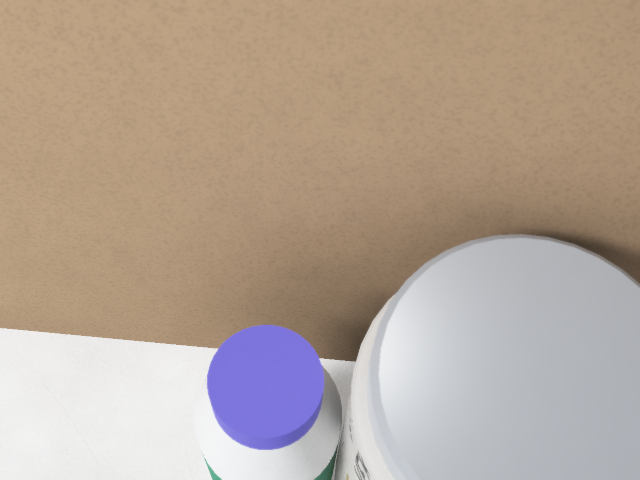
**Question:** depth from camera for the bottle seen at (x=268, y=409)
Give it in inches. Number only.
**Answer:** 9.2

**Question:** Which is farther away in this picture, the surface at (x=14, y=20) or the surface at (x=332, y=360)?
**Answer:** surface at (x=332, y=360)

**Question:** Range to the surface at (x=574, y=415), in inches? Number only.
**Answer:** 8.3

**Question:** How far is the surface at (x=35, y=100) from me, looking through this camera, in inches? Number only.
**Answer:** 8.2

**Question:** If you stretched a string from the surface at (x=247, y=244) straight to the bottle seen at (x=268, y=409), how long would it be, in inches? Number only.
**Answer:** 2.1

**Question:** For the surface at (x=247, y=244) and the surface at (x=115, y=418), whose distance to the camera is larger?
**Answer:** surface at (x=115, y=418)

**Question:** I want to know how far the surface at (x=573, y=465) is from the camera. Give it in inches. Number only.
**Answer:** 8.1

